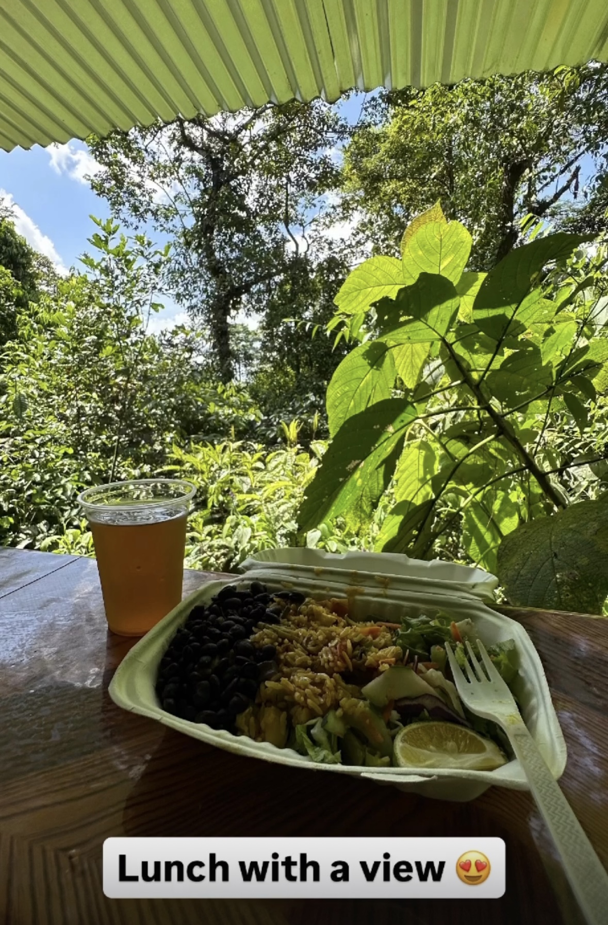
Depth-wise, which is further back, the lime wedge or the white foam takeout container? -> the white foam takeout container
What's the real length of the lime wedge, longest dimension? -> ~4.7 cm
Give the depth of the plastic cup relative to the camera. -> ~39.5 cm
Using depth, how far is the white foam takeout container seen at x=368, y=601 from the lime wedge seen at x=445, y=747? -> ~12.2 cm
